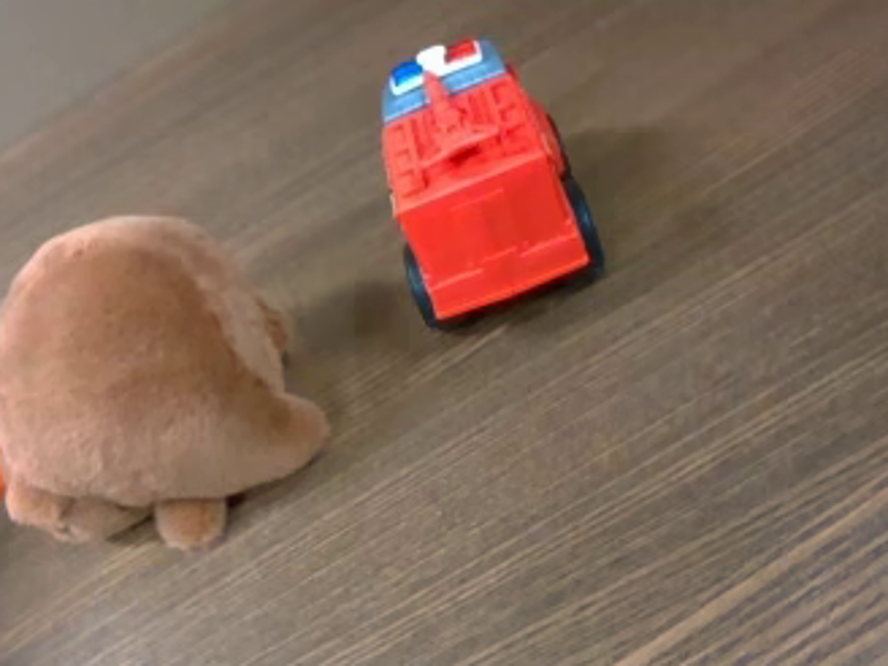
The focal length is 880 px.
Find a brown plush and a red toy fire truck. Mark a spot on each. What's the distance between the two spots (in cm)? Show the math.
Brown plush: pixel (150, 418), depth: about 25.3 cm
Red toy fire truck: pixel (491, 212), depth: about 25.3 cm
Gap across the image: about 11.5 cm
Depth gap = 25.3 - 25.3 = 0.0 cm
Straight-line distance = sqrt(gap across the image^2 + depth gap^2) = sqrt(11.5^2 + 0.0^2) = 11.5 cm
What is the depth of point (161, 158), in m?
0.471
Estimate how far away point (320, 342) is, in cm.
33.4
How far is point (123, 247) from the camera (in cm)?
25.2
